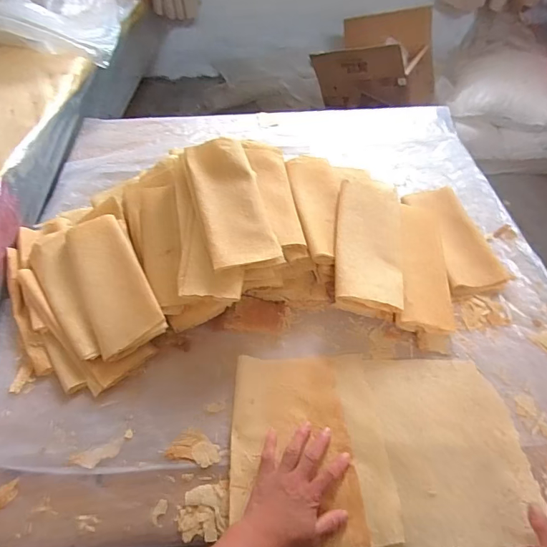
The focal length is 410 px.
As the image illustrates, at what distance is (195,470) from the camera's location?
1.850ft

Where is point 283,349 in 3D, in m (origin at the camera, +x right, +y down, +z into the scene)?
(0.017, 0.128, 0.683)

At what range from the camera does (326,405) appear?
62.0 centimetres

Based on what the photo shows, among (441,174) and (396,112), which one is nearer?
(441,174)

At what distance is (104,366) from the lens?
0.631m

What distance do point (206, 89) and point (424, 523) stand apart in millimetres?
2049

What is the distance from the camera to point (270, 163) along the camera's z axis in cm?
78.0

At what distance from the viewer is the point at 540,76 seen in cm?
165.7

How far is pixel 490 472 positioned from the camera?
1.836 ft

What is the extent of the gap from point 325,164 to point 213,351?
0.436 m

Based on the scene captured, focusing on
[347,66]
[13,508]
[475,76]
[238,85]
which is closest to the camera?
[13,508]

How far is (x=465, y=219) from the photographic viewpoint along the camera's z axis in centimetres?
83.3

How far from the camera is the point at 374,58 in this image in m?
1.443

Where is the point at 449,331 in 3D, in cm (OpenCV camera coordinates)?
(29.6, 9.8, 69.3)

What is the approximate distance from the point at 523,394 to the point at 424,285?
0.218 metres

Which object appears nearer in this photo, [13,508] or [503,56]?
[13,508]

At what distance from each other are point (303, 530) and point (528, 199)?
5.456ft

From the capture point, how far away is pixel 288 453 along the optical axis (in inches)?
22.01

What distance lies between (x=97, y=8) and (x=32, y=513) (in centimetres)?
138.9

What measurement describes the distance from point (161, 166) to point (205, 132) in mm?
292

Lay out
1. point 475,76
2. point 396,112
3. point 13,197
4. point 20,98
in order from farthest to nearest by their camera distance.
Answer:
point 475,76
point 396,112
point 20,98
point 13,197

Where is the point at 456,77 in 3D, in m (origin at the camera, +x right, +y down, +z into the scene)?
(0.842, -0.902, 1.862)
